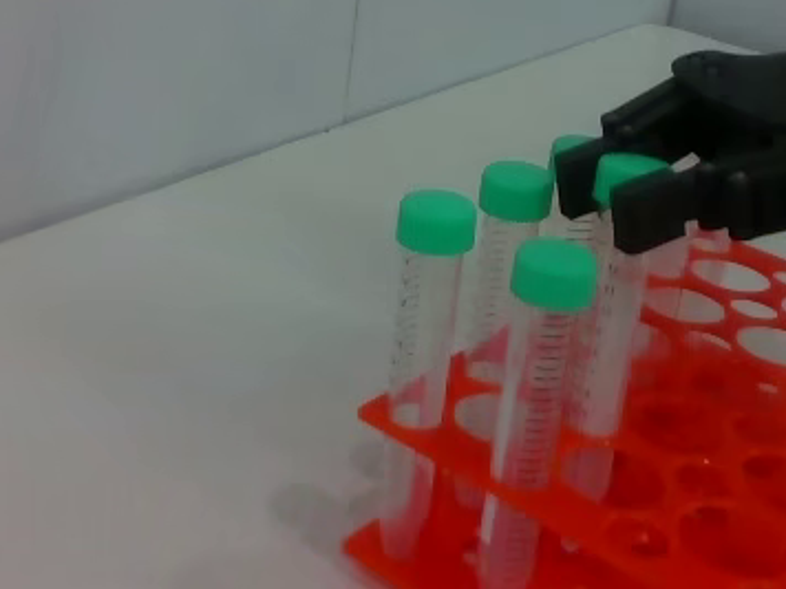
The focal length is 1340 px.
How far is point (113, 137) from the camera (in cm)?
58.7
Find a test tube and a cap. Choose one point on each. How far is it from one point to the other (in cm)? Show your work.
Test tube: at (436, 226), depth ≈ 33.6 cm
Cap: at (555, 270), depth ≈ 31.7 cm
Difference in the image plane ≈ 2.9 cm
Depth difference = 33.6 − 31.7 = 1.9 cm
Total distance = √(difference in the image plane² + depth difference²) = √(2.9² + 1.9²) = 3.5 cm
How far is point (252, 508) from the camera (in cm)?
40.9
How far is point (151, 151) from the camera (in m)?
0.61
